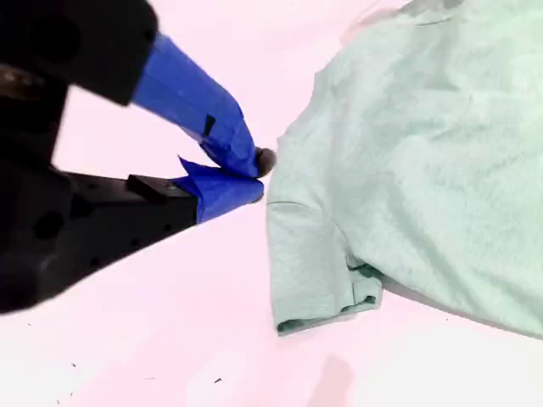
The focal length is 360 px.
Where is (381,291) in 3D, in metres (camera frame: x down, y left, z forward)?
(0.047, -0.041, 0.164)

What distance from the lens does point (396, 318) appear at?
0.157 m

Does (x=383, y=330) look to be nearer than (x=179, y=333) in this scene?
Yes

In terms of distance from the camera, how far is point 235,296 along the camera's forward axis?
20.9cm

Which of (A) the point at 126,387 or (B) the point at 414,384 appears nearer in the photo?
(B) the point at 414,384

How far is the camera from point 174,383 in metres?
0.205

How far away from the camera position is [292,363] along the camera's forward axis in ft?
0.564

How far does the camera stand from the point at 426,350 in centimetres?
14.7

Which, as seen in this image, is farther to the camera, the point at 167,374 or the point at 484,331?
the point at 167,374

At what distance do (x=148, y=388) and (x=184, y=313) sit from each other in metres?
0.047

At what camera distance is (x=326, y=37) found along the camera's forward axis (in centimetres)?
26.6

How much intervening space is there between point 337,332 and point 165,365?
0.368 feet

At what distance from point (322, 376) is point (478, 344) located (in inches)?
2.59

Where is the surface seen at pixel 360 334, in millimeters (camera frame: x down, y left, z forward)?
(67, -31, 162)

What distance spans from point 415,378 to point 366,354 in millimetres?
21

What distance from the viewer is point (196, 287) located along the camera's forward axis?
0.751ft

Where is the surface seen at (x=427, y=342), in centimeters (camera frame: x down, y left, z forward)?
(6.4, -5.4, 14.8)

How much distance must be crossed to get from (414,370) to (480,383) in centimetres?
2.3

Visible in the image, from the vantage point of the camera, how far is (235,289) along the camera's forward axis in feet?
0.693

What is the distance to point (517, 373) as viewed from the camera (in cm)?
12.9

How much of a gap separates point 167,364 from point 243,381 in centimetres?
5.8
